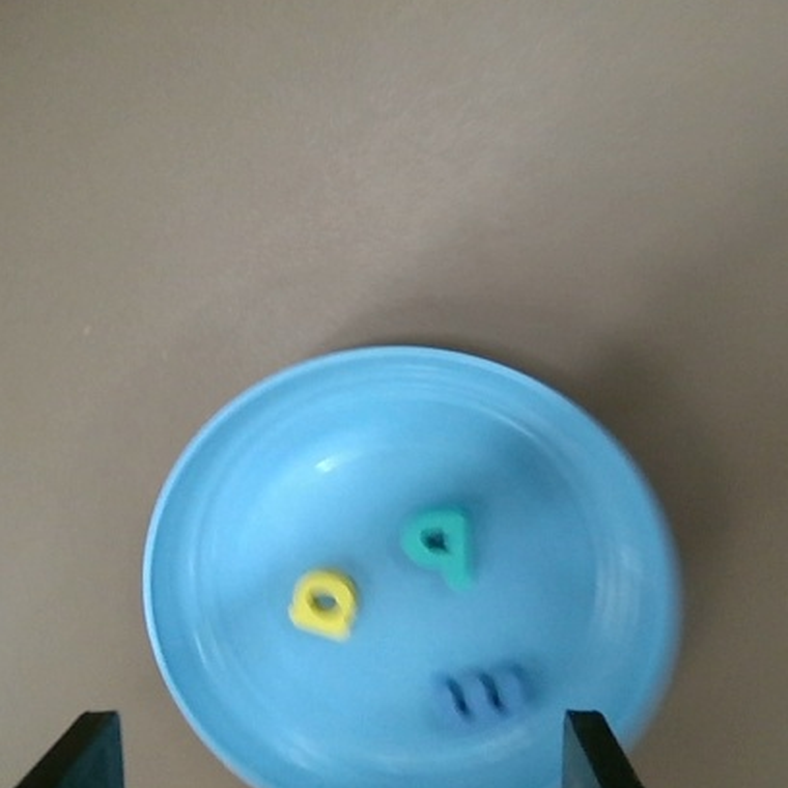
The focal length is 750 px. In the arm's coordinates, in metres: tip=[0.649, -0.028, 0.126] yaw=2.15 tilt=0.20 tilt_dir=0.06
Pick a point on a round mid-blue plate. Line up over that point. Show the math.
Round mid-blue plate: pixel (410, 725)
Spot straight below the gripper: (398, 519)
Gap right in the picture ≈ 0.004 m
Gap up in the picture ≈ -0.087 m
Picture right, in the arm's axes = (cos(yaw), sin(yaw)) = (cos(2.15), sin(2.15)) = (-0.547, 0.837)
Picture up, in the arm's axes = (-sin(yaw), cos(yaw)) = (-0.837, -0.547)
Move = gap right × picture right + gap up × picture up = 0.004 × (-0.547, 0.837) + (-0.087) × (-0.837, -0.547) = (0.071, 0.051) m
New position = tip + move = (0.649, -0.028) + (0.071, 0.051) = (0.720, 0.023) m
Length of the move = √(0.071² + 0.051²) = 0.087 m
Lined up to begin with (within 0.02 m)? 0.087 ≥ 0.02, so no
